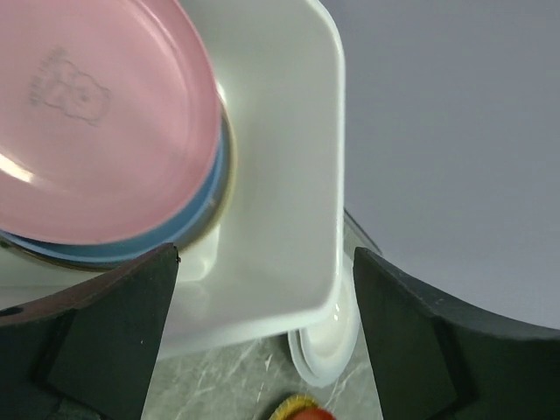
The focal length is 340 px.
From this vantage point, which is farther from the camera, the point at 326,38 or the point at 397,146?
the point at 397,146

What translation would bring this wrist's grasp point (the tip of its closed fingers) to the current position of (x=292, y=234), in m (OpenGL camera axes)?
(0.019, -0.003, -0.182)

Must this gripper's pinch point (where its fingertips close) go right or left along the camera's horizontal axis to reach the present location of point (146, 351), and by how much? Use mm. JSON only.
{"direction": "left", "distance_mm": 39}

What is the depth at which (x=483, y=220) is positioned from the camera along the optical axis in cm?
55.3

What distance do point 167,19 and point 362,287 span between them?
9.53 inches

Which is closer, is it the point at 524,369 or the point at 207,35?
the point at 524,369

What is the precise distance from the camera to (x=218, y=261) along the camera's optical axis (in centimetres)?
37.8

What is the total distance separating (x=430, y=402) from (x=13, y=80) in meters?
0.259

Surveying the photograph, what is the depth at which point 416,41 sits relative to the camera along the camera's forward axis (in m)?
0.335

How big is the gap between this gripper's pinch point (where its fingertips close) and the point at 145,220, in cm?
12.7

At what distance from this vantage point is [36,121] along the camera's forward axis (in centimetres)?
21.0

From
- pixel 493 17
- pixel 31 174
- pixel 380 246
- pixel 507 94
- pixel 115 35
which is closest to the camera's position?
pixel 31 174

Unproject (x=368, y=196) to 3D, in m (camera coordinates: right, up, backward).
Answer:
(0.159, 0.028, -0.604)

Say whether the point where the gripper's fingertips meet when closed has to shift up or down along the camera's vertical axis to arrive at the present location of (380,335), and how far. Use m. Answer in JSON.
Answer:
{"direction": "down", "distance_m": 0.022}

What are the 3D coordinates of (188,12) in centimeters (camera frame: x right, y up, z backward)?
(-8.1, 17.9, -30.4)

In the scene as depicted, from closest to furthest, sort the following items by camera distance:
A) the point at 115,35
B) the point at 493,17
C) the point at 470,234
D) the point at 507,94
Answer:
the point at 115,35
the point at 493,17
the point at 507,94
the point at 470,234

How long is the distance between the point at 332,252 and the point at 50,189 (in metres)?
0.216

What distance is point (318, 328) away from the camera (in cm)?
54.0

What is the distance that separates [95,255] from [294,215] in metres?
0.174

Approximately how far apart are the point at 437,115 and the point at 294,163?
19.4 centimetres

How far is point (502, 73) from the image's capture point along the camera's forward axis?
33.5 centimetres

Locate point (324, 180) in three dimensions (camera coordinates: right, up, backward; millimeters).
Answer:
(42, 29, -320)

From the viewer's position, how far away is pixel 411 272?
81.5cm

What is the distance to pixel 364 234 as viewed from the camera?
728 millimetres

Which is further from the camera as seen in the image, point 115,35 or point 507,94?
point 507,94

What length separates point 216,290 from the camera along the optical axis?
325 millimetres

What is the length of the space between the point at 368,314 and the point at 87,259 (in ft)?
0.640
